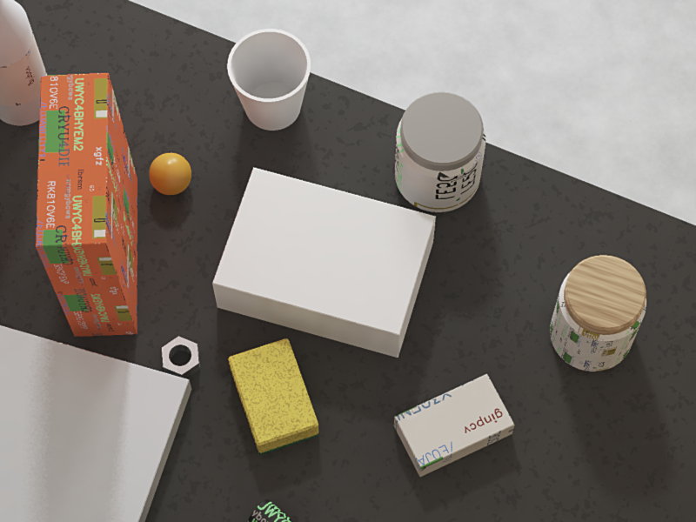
From where the picture was taken, the nut at (175, 348) is about 1.57 meters away.
As the crow flies, the ball at (170, 174) to the nut at (175, 348) is 0.16 meters.
The Euclidean distance from the box at (324, 262) to the point at (68, 301) measures 0.23 meters.
